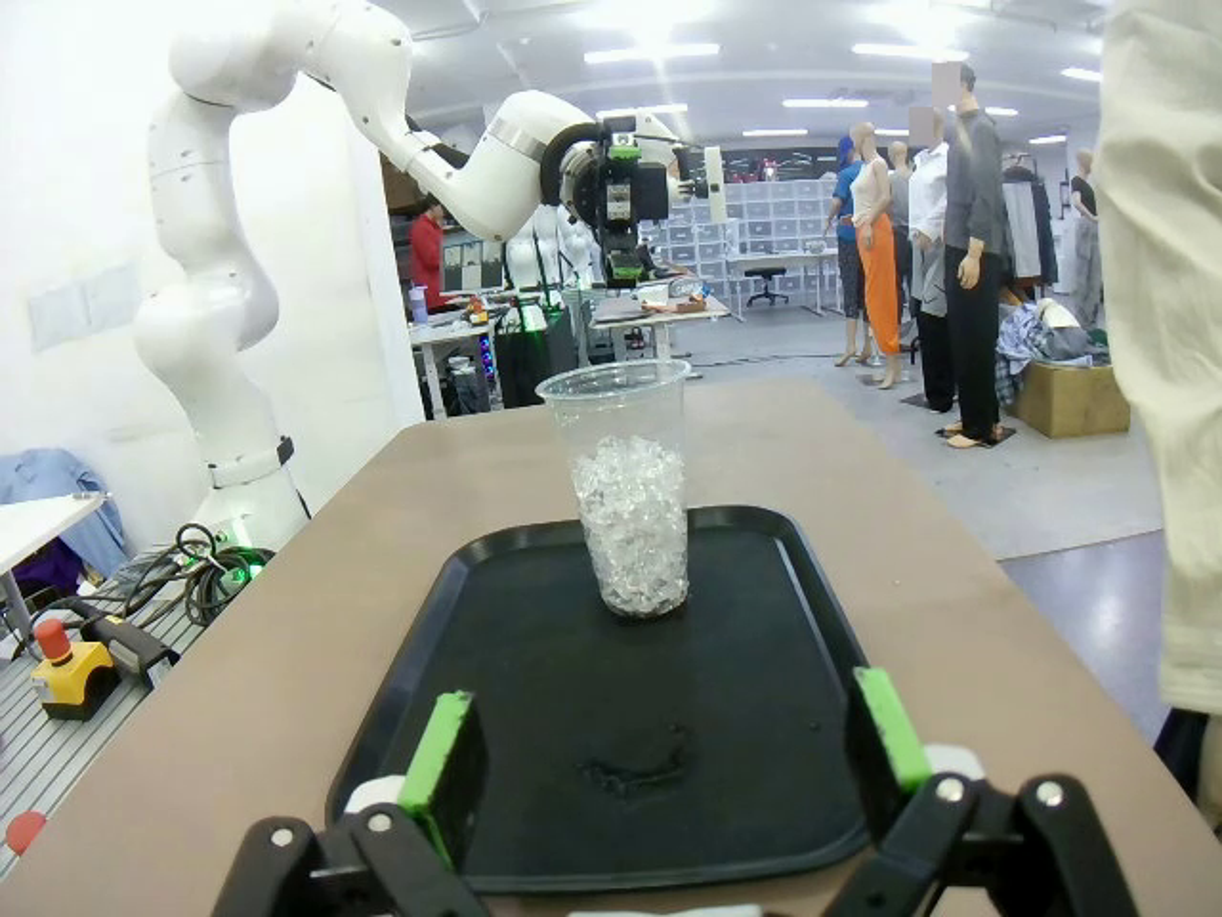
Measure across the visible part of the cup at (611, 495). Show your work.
True size ≈ 14.5 cm
Endpoints: (610, 608), (614, 363)
Apparent size = √((614 - 610)² + (608 - 363)²) = 245 px
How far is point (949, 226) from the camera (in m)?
2.73
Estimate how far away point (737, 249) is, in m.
5.34
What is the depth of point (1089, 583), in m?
1.74
